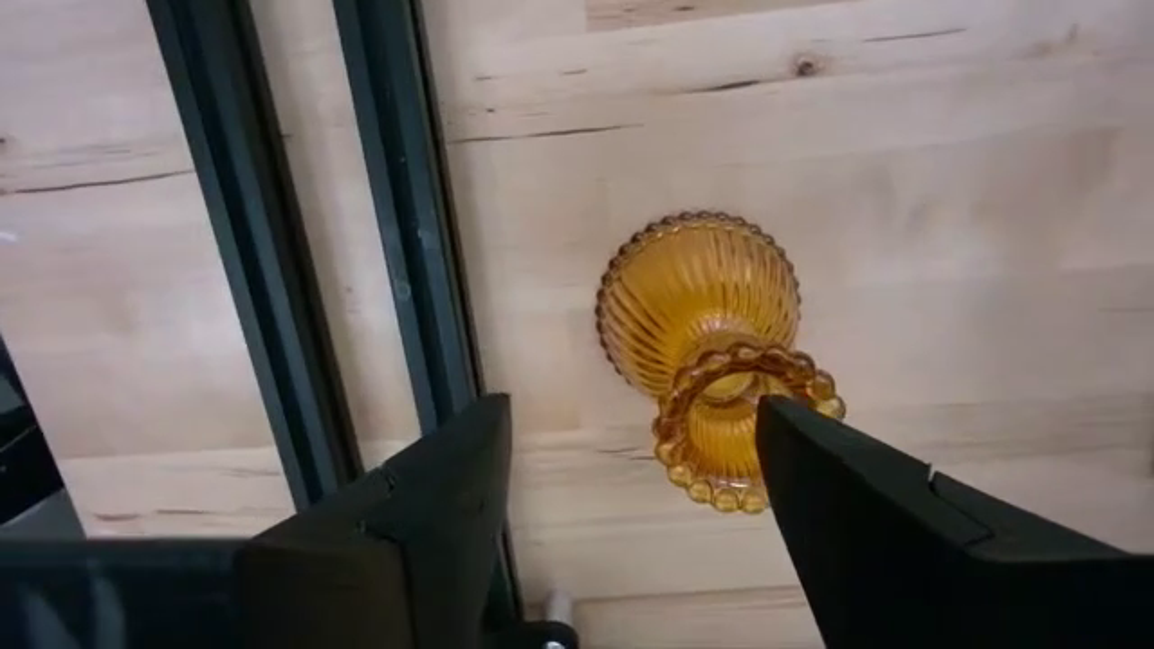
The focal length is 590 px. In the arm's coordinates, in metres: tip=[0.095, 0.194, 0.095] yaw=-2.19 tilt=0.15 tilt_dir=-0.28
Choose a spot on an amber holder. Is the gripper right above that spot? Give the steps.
Amber holder: pixel (698, 298)
Spot straight below the gripper: (627, 353)
Error right in the picture ≈ 0.019 m
Error up in the picture ≈ 0.017 m
Picture right, in the arm's axes = (cos(yaw), sin(yaw)) = (cos(-2.19), sin(-2.19)) = (-0.580, -0.814)
Picture up, in the arm's axes = (-sin(yaw), cos(yaw)) = (0.814, -0.580)
Move = error right × picture right + error up × picture up = 0.019 × (-0.580, -0.814) + 0.017 × (0.814, -0.580) = (0.003, -0.025) m
New position = tip + move = (0.095, 0.194) + (0.003, -0.025) = (0.098, 0.169) m
Length of the move = √(0.003² + (-0.025)²) = 0.025 m
Lined up (within 0.02 m)? 0.025 ≥ 0.02, so no
